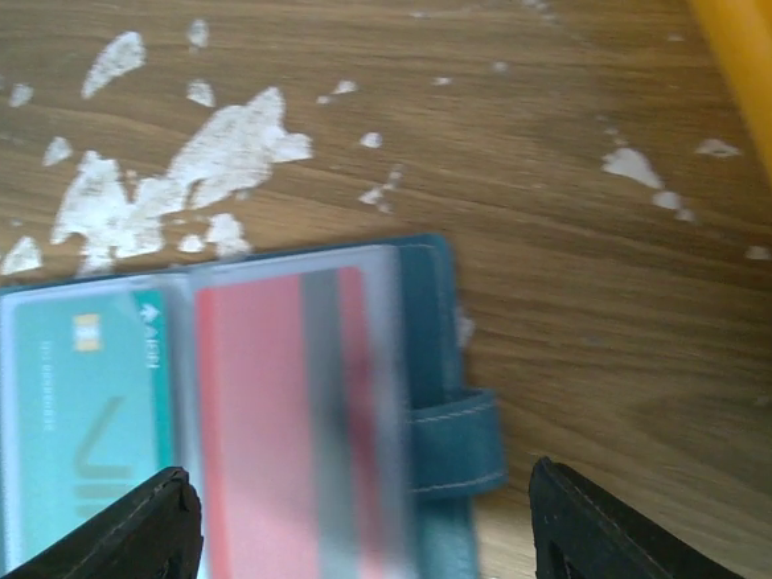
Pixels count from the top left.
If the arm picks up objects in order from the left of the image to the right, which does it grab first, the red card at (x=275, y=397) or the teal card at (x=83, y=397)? the teal card
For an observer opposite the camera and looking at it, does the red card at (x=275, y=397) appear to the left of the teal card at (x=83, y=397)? yes
